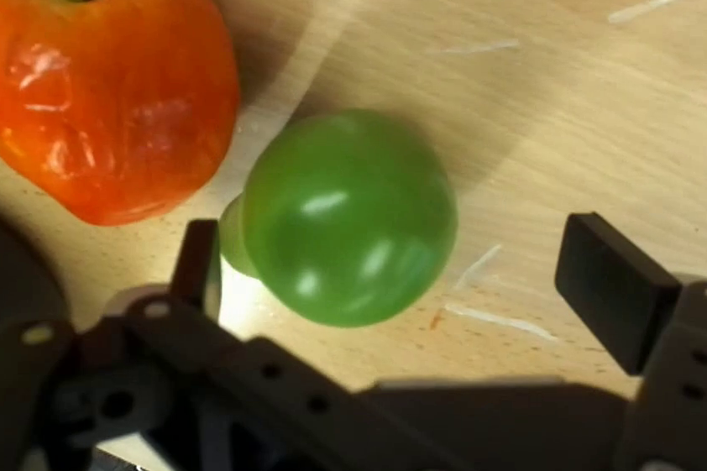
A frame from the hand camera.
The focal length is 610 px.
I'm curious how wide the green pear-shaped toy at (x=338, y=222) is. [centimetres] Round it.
6 centimeters.
